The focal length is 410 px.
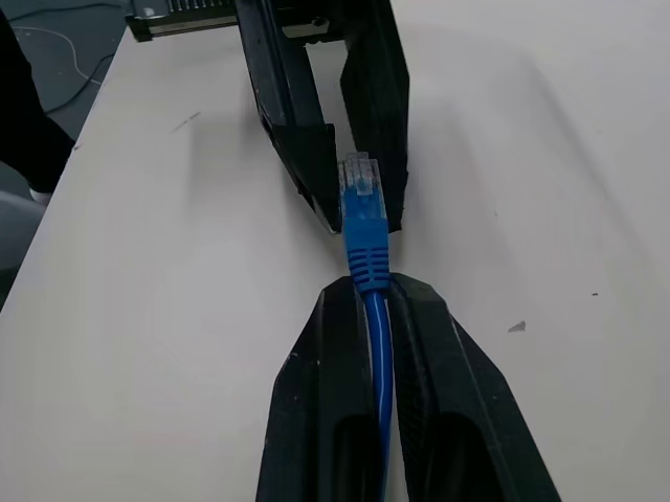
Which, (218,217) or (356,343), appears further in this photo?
(218,217)

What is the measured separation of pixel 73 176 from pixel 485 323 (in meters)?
0.165

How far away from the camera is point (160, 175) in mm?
165

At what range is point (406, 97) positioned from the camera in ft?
0.382

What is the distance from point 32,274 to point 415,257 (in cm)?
13.4

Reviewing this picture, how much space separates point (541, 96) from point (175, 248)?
182 mm

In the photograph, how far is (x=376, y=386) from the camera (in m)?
0.081

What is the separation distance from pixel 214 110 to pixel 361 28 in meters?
0.090

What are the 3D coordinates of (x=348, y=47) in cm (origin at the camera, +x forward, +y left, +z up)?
(12.8, -0.5, 6.3)

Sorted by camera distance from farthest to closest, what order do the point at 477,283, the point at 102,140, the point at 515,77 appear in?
the point at 515,77
the point at 102,140
the point at 477,283

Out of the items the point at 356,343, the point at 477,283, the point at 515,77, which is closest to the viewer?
the point at 356,343

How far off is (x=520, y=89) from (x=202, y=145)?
15.4 cm

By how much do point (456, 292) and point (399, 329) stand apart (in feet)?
0.225

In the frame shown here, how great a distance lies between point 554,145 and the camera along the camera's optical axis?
0.594 feet

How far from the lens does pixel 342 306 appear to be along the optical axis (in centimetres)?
7.8

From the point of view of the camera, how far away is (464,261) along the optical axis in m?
0.147

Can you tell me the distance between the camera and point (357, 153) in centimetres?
11.5

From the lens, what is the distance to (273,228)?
0.500 ft

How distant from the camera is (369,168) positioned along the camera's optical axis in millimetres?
113

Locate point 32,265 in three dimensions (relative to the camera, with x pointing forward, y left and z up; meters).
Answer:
(0.144, 0.105, -0.005)

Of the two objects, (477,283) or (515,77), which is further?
(515,77)

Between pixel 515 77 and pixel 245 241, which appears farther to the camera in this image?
pixel 515 77

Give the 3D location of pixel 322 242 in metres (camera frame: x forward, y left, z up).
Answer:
(0.149, 0.003, 0.003)
